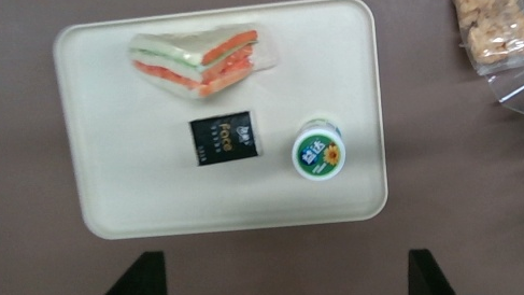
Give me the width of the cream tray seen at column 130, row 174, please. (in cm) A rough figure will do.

27 centimetres

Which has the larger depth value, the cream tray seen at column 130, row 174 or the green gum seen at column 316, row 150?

the cream tray

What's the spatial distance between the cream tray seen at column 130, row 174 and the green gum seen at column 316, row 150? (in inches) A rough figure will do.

10 inches

